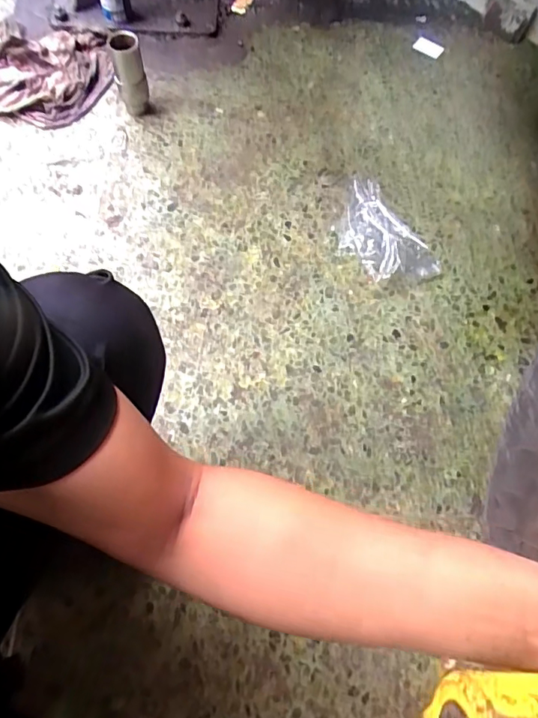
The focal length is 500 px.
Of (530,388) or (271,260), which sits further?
(271,260)

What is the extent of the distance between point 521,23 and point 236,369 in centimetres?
65.1

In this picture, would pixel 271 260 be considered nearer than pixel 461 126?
Yes

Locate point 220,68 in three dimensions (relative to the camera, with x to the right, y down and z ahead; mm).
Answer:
(-103, -619, 1068)

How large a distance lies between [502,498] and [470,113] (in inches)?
35.98

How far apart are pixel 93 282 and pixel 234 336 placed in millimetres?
467

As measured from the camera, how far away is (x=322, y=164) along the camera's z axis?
1.001m

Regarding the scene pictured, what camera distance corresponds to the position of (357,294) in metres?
0.892

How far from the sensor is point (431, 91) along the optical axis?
107.1 centimetres

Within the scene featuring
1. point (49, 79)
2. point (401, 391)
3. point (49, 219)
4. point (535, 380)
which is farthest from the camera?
point (49, 79)

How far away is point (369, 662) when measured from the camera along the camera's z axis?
0.679 metres

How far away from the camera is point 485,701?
0.712ft

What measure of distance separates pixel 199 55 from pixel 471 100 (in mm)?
598

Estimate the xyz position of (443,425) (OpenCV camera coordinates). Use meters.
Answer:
(0.281, 0.107, 0.809)

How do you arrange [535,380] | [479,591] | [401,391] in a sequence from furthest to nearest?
[401,391], [535,380], [479,591]

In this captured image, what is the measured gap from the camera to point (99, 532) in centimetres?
33.8

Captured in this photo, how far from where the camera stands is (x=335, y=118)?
3.415 feet

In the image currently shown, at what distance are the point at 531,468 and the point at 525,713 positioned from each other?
29.8 centimetres

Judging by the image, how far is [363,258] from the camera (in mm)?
899

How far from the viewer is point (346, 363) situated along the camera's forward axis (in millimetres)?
845

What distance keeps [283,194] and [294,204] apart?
3.1 cm

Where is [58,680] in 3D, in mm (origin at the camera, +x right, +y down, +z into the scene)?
(-281, 428, 668)

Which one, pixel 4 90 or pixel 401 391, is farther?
pixel 4 90
